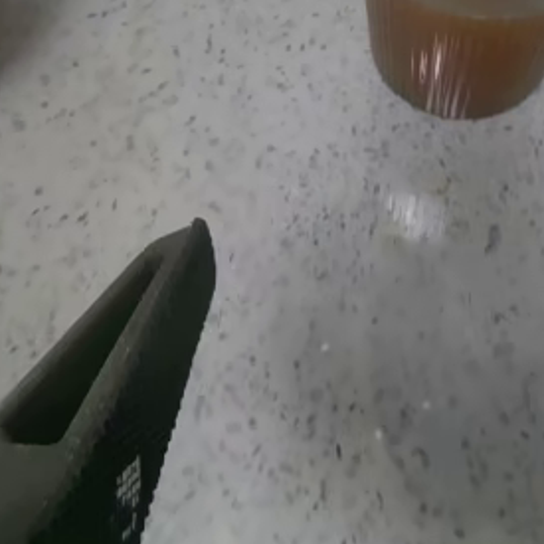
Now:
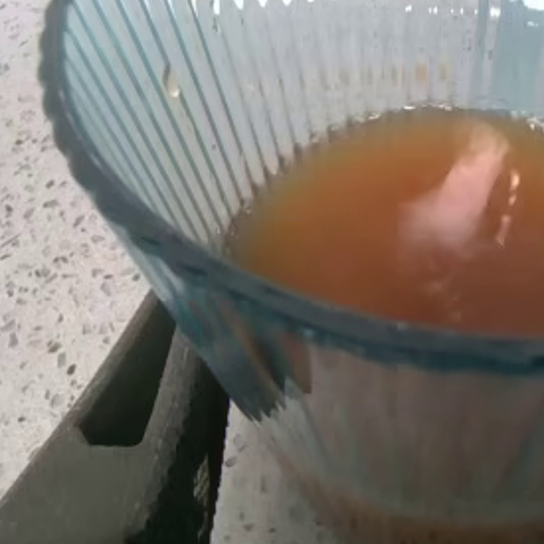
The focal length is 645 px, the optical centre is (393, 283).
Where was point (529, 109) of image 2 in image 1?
out of view
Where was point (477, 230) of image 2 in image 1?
out of view
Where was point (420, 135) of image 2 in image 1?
out of view
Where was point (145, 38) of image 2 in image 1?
out of view
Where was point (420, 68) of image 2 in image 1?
out of view
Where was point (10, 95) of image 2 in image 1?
out of view
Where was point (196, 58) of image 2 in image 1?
out of view
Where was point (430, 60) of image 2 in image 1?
out of view
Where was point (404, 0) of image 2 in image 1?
out of view
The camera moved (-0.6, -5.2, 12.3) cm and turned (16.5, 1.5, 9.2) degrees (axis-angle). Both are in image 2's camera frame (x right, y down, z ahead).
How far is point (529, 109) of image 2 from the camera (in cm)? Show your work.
In image 1: out of view, so can't triangulate
Estimated depth: about 13.6 cm
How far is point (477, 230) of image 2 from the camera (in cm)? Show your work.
In image 1: out of view, so can't triangulate
Estimated depth: about 12.1 cm
